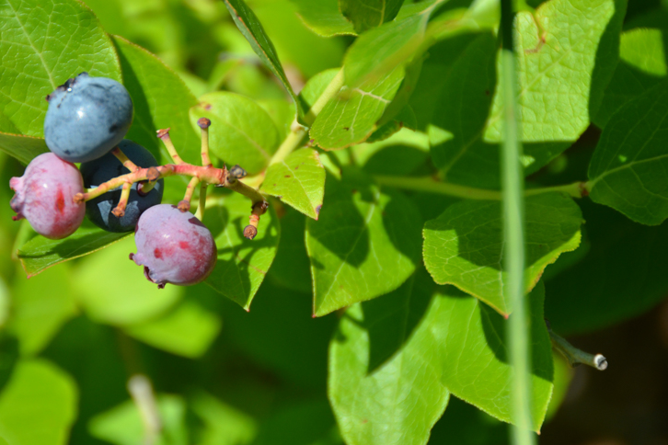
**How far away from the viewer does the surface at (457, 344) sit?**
Somewhere near 13.5 centimeters.

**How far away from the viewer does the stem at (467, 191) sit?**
Somewhere near 13.4 centimeters.

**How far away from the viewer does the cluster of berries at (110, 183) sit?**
Somewhere near 10.9 centimeters.

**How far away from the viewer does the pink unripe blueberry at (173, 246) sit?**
Somewhere near 10.8 centimeters.

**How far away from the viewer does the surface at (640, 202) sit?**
Somewhere near 12.1 centimeters.

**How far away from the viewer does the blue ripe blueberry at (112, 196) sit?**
Somewhere near 11.4 centimeters.

